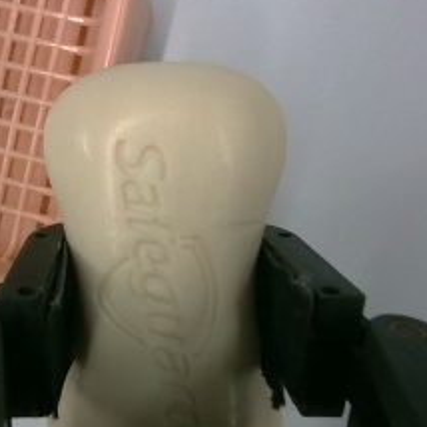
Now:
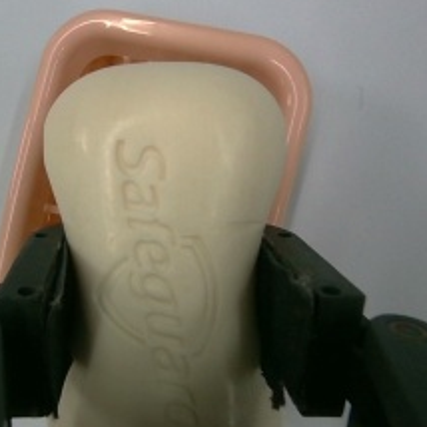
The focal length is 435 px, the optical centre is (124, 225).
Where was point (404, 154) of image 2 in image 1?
[251, 40]
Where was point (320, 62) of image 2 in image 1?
out of view
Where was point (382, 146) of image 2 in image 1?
[231, 32]
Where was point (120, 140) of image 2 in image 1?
moved
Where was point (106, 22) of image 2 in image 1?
out of view
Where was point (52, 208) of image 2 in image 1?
out of view
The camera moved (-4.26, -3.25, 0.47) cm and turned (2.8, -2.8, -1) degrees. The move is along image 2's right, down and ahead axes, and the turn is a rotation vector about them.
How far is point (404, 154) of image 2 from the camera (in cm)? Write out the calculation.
Match in image 1: (251, 40)
Lens distortion: small
Without the rotation = (251, 40) rotated by (-2.8, 2.8, 1) degrees = (275, 64)
Parallax in x = 275 - 404 = -129 px
Pixels from centre = 275 - 124 = 151 px
Depth = (focal length * move right - pixels from centre * move ahead) / parallax = (435 * (-4.26) - 151 * 0.47) / (-129) = (-1853.1 - 70.97) / (-129) = -1924.07 / (-129) = 14.9 cm
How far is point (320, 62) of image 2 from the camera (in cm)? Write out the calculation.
Match in image 1: out of view, so can't triangulate
Estimated depth ≈ 15.1 cm
